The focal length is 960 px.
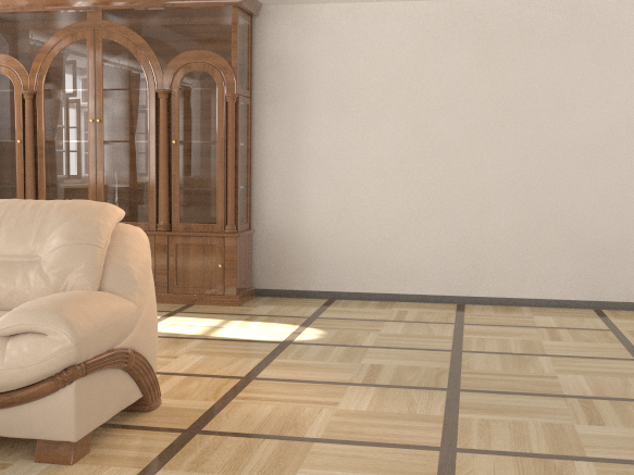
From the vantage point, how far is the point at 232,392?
444cm

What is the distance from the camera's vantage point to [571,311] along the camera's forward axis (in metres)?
7.25

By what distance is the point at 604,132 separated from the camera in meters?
7.31

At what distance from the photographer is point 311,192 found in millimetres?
7683

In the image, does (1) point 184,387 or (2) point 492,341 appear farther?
(2) point 492,341

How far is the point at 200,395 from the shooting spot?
4.39m

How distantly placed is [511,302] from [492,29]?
2.06 m

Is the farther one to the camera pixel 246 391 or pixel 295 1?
pixel 295 1

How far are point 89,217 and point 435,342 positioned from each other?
8.56 feet

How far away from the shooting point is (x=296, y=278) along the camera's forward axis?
775 centimetres

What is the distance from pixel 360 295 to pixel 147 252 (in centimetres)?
373

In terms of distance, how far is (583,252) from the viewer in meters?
7.39

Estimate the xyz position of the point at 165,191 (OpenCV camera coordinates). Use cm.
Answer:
(-114, -34, 726)

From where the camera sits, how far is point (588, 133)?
7329mm

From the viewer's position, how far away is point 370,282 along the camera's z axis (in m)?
7.66

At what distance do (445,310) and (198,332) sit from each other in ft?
6.70

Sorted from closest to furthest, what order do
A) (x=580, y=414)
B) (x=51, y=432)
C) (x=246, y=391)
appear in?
(x=51, y=432)
(x=580, y=414)
(x=246, y=391)

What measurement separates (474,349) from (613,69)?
9.10ft

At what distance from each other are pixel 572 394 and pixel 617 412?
35 centimetres

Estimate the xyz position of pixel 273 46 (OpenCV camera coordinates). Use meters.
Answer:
(-0.35, -1.50, 7.65)

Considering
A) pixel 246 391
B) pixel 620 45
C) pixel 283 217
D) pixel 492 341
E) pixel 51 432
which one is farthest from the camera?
pixel 283 217

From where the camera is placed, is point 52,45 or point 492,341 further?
point 52,45

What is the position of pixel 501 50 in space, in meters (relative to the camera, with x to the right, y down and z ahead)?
(1.37, -1.39, 7.38)
